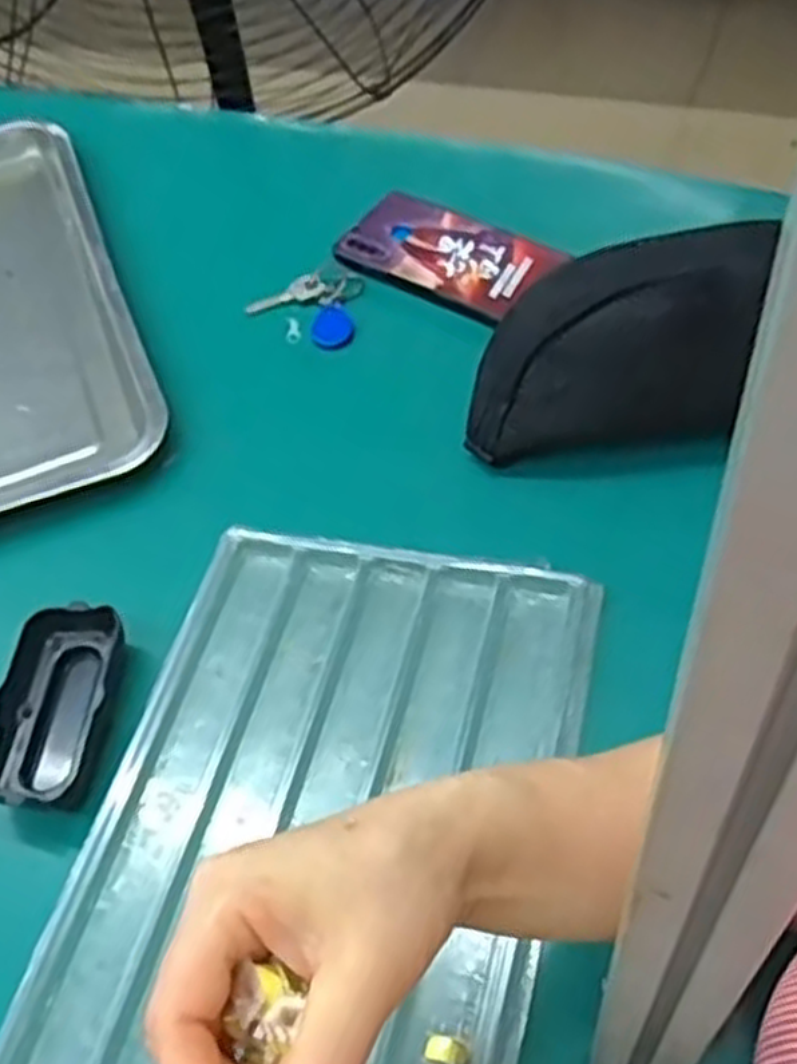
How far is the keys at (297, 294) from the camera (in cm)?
66.5
